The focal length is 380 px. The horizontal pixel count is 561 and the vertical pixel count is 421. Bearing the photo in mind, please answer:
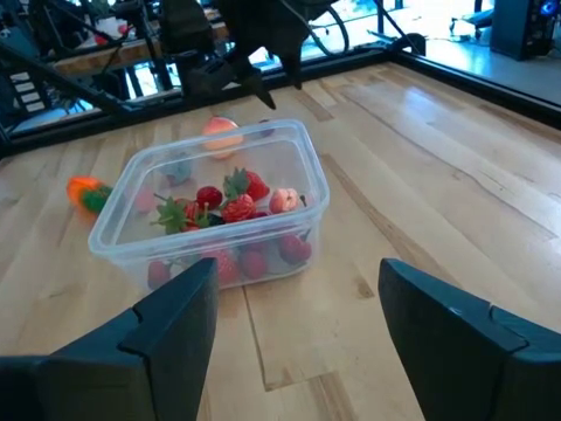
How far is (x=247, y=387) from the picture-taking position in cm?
22.1

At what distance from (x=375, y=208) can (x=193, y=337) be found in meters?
0.288

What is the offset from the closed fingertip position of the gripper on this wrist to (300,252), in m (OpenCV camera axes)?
(0.006, 0.011, 0.158)

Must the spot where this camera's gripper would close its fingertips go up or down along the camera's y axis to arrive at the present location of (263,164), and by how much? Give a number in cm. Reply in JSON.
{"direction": "up", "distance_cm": 6.5}

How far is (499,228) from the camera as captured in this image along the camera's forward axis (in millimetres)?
295

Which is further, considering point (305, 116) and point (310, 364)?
point (305, 116)

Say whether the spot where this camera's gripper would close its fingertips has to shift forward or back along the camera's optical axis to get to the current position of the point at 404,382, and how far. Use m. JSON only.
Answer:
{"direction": "forward", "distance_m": 0.098}

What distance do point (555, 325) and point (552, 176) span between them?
174mm

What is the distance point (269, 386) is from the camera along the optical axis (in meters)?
0.219

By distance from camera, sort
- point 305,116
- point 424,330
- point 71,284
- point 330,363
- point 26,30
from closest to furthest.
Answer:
point 424,330 < point 330,363 < point 71,284 < point 305,116 < point 26,30

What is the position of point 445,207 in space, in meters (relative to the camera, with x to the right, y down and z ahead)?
(0.141, -0.003, 0.328)

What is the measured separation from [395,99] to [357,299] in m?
0.388

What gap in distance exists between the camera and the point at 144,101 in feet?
2.336

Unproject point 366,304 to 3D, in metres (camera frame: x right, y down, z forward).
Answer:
(0.058, 0.063, 0.257)

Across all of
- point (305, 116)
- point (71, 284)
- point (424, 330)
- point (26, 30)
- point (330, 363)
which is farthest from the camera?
point (26, 30)

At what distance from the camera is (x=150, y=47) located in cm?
166.3

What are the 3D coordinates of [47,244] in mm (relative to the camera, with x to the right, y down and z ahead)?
(-246, 36, 394)

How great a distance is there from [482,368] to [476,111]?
0.486m

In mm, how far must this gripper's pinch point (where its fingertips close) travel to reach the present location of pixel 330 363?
138

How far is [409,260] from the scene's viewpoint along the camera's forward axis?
28.5 cm

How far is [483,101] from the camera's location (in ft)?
1.632

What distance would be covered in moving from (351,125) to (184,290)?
46.3cm

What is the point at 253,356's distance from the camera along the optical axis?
9.40 inches

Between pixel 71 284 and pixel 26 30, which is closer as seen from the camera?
pixel 71 284

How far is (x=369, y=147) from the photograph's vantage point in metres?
0.446

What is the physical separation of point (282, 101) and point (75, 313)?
0.469 metres

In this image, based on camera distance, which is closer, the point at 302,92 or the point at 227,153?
the point at 227,153
